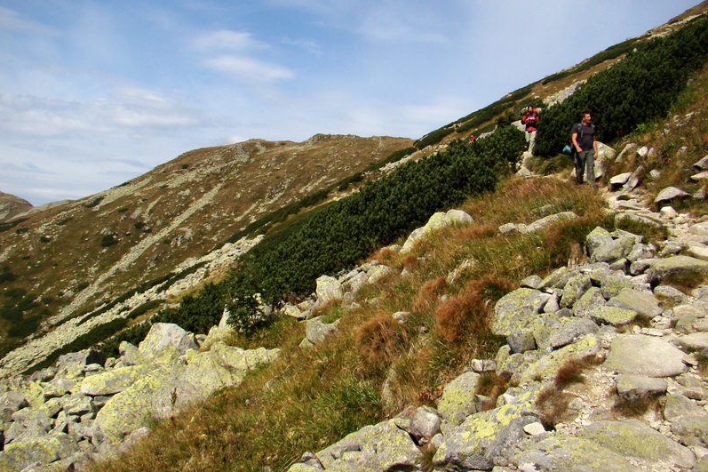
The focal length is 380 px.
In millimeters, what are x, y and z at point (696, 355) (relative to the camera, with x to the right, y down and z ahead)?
(2977, 1033, 3276)

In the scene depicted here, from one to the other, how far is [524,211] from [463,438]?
6162 millimetres

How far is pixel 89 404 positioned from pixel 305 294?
608cm

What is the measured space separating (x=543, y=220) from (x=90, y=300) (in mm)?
72714

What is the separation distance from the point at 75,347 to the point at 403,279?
33812mm

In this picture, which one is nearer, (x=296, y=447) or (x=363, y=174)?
(x=296, y=447)

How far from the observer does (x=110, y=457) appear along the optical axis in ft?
22.1

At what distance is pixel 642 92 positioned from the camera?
1172 centimetres

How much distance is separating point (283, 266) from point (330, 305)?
16.1 feet

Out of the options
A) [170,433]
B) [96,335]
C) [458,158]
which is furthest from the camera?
[96,335]

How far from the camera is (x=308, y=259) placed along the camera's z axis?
13.8 m

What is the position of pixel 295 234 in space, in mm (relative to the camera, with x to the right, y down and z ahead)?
(-2713, -97, 17651)

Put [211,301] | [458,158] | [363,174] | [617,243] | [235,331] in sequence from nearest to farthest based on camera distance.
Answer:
[617,243] < [235,331] < [458,158] < [211,301] < [363,174]

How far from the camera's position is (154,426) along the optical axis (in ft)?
23.6

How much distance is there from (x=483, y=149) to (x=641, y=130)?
4.84 metres

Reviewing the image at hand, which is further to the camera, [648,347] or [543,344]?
[543,344]

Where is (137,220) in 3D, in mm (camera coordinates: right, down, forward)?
(-45320, -3420, 80077)

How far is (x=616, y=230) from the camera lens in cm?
562

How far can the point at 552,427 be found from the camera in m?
3.20

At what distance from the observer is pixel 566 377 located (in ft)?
11.5

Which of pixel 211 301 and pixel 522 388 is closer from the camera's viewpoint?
pixel 522 388

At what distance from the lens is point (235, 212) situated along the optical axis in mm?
76829

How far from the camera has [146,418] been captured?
7499 mm
